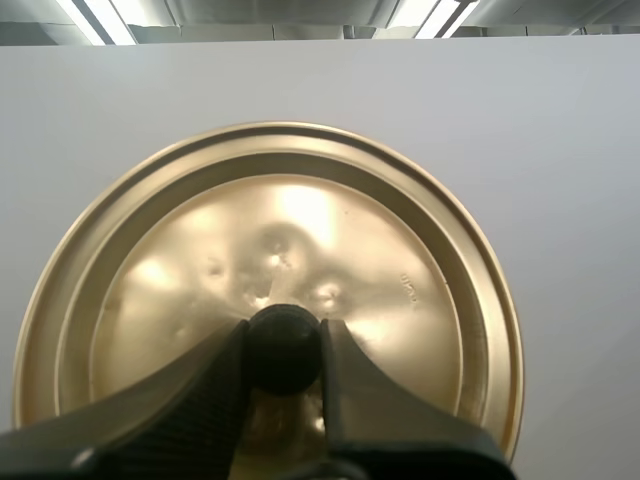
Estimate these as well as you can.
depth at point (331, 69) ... 0.416 metres.
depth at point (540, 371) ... 0.453 metres.
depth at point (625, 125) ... 0.462 metres.
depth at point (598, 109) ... 0.456 metres.
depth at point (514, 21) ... 2.741 metres.
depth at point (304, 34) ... 2.752 metres.
